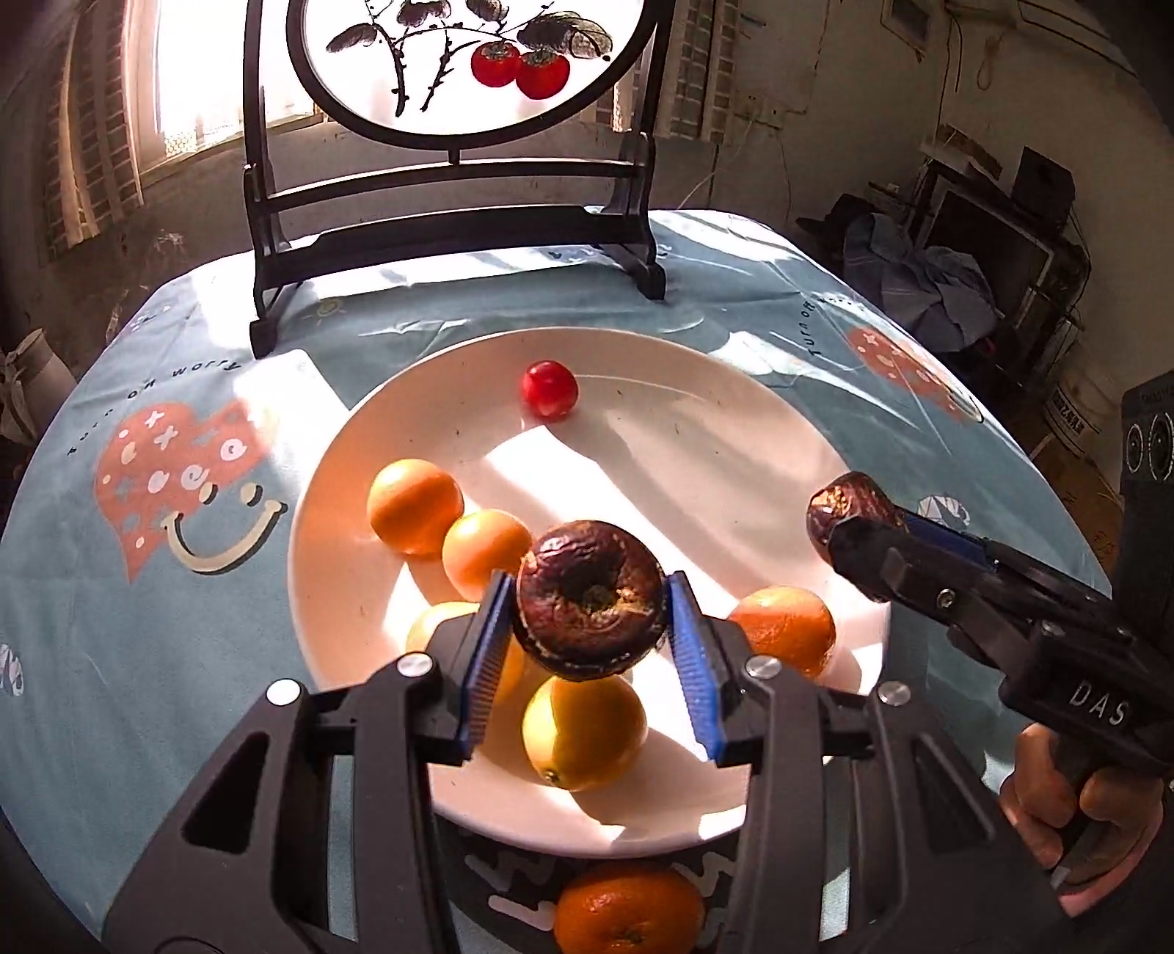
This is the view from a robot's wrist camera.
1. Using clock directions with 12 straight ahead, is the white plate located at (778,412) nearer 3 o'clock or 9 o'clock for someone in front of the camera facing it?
9 o'clock
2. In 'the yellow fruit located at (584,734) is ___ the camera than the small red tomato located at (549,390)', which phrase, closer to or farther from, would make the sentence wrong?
farther from
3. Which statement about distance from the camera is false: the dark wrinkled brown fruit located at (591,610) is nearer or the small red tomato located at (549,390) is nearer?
the small red tomato is nearer
